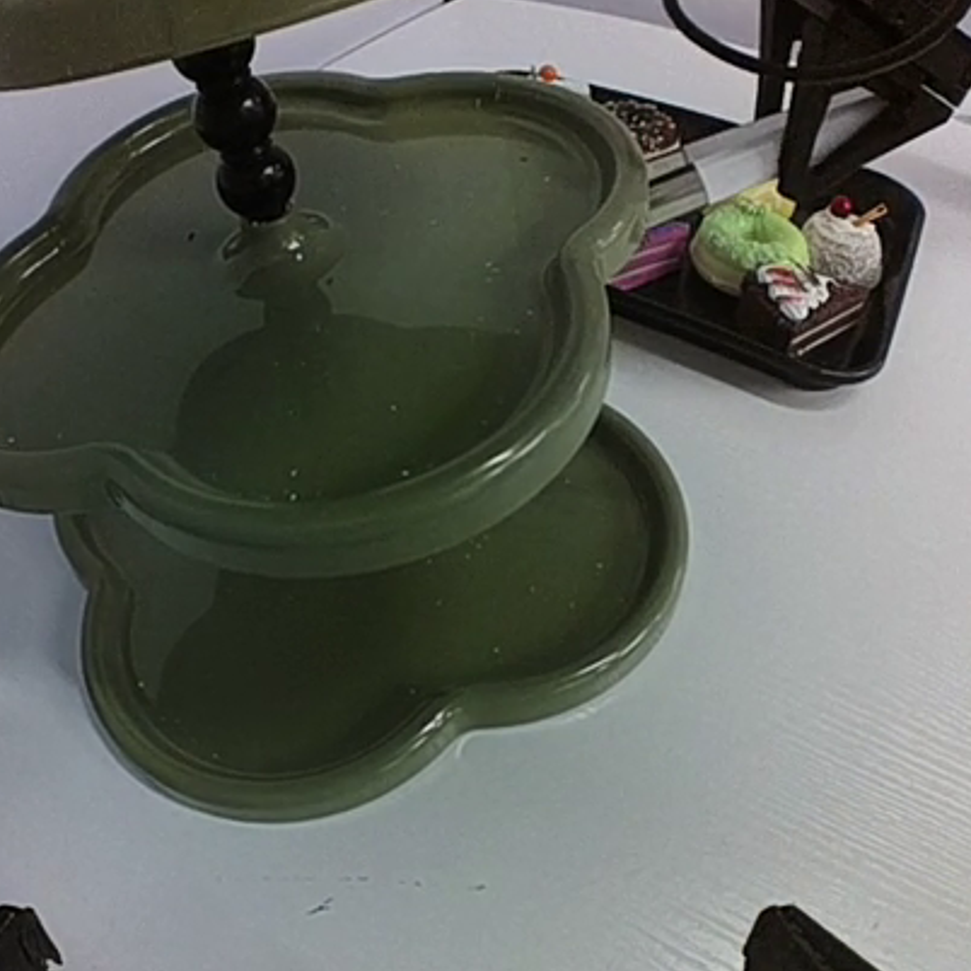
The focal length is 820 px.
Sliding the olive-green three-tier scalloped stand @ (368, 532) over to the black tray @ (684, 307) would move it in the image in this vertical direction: up.
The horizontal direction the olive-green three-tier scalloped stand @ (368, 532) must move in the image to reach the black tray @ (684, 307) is right.
